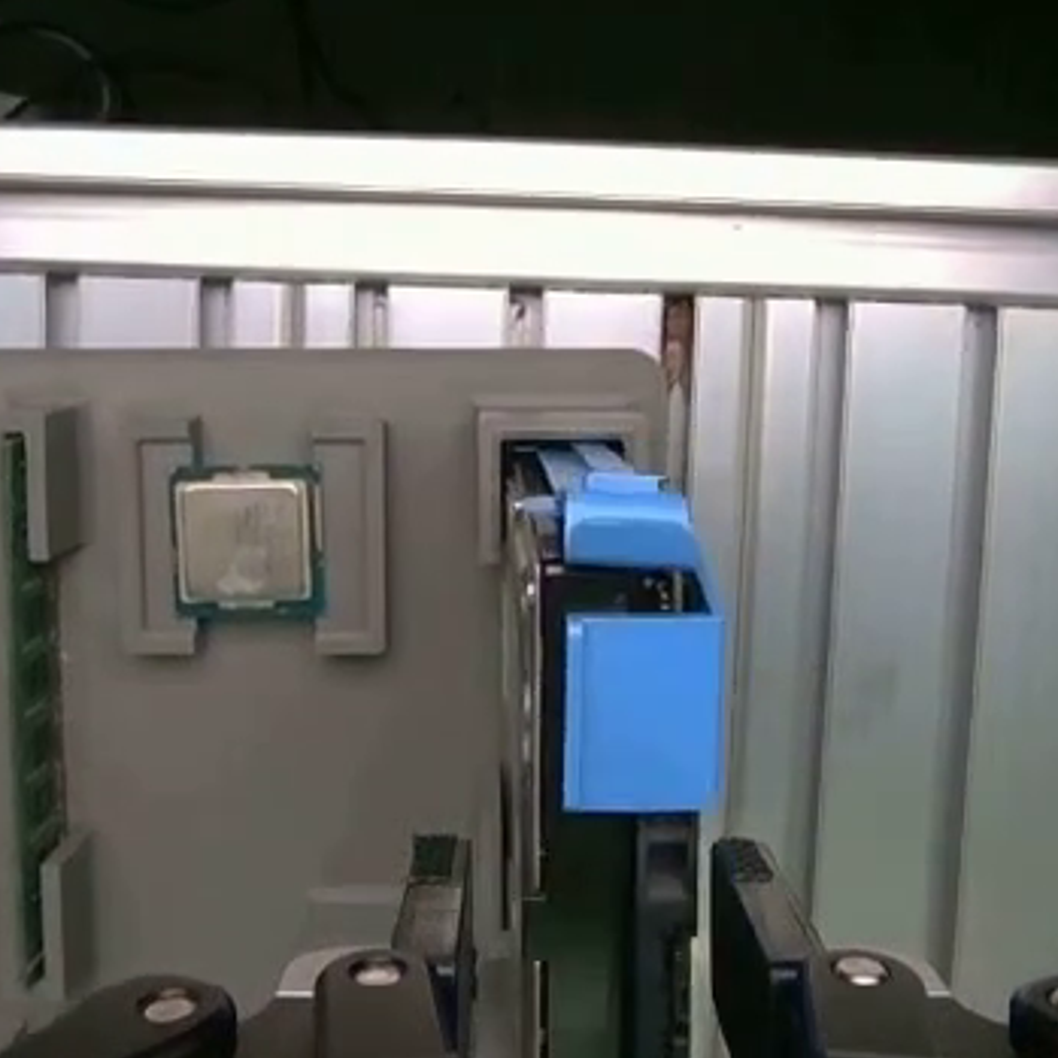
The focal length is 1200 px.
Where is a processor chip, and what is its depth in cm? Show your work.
Pixel: (244, 522)
Opposite edges: (247, 468), (247, 610)
Apparent span = 610 - 468 = 142 px
Actual span ≈ 3.5 cm
Distance = focal length × actual span / apparent span = 1200 × 3.5 / 142 = 29.6 cm
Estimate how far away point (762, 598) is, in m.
0.32
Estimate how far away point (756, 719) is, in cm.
32.1
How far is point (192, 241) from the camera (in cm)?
30.6
